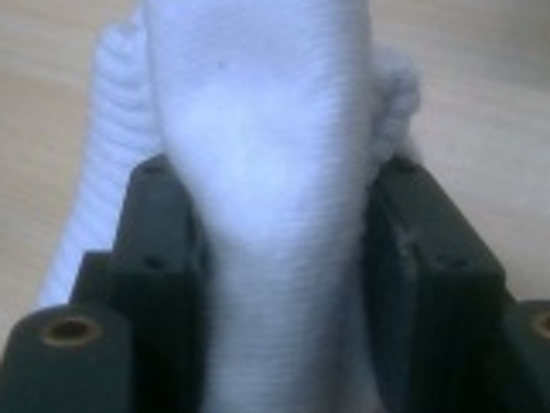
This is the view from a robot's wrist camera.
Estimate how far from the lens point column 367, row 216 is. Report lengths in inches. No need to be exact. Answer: ~4 inches
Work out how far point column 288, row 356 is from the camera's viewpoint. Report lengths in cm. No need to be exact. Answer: ~8 centimetres
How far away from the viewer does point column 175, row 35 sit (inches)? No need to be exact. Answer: ~4 inches
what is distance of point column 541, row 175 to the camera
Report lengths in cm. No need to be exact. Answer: ~17 centimetres
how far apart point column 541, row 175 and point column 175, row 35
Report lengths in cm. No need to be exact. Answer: ~11 centimetres
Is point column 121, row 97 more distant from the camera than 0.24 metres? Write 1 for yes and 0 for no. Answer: 0
